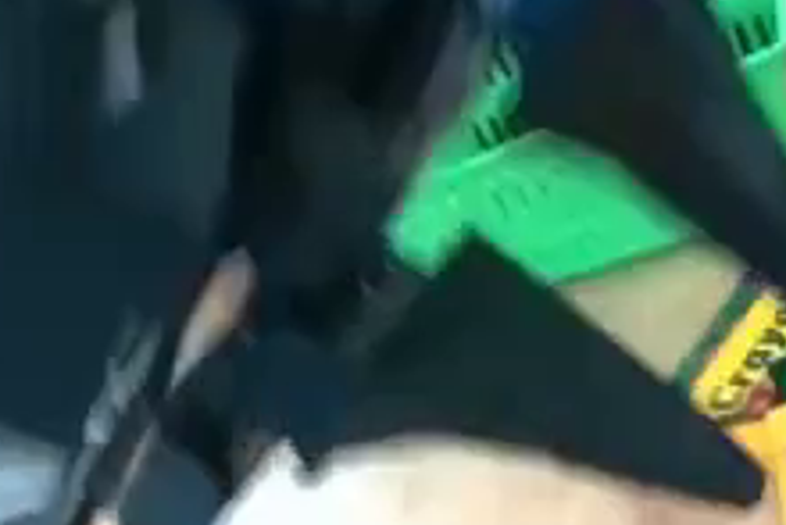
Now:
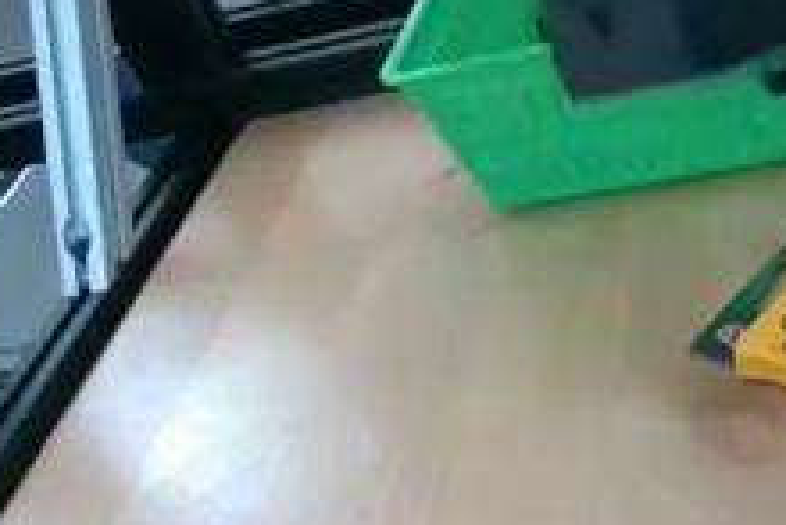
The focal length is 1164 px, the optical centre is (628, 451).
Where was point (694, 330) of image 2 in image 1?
hidden
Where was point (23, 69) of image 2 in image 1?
hidden
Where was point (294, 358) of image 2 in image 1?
[274, 489]
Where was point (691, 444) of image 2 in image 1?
out of view
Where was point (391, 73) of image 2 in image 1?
hidden
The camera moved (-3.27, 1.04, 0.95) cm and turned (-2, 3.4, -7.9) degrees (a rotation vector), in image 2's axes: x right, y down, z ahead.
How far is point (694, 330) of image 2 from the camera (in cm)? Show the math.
Same point in image 1: hidden, so can't triangulate
Depth by eye ≈ 30.9 cm
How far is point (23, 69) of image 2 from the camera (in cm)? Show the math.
Same point in image 1: hidden, so can't triangulate
Depth by eye ≈ 52.3 cm
